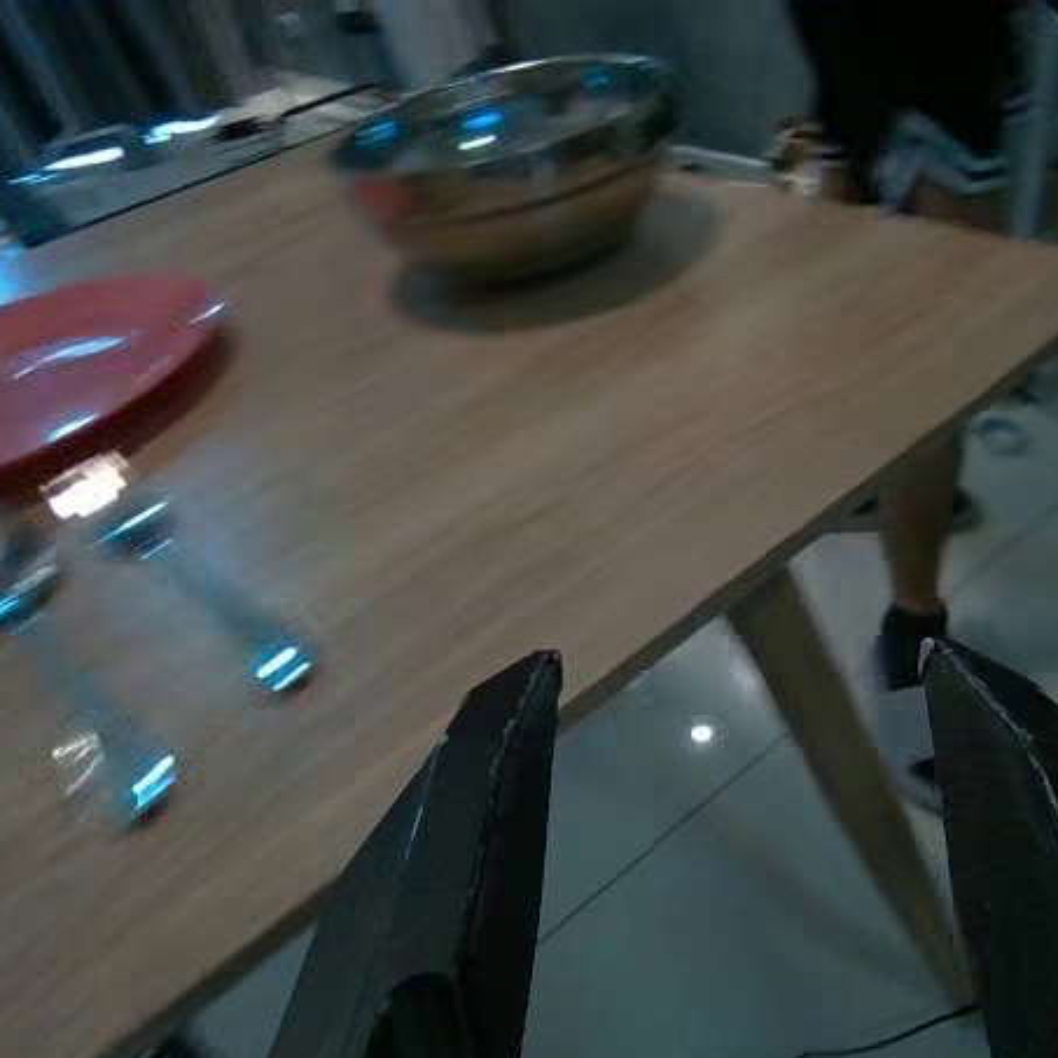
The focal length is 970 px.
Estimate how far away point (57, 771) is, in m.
0.297
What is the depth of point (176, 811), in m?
0.273
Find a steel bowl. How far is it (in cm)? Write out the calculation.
Position in the image: (519, 173)
Opposite edges: (365, 216), (674, 125)
Apparent span = sqrt((674 - 365)^2 + (216 - 125)^2) = 322 px
True span ≈ 15.7 cm
Distance from the camera = focal length * true span / apparent span = 970 * 15.7 / 322 = 47.3 cm
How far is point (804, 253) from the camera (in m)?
0.471
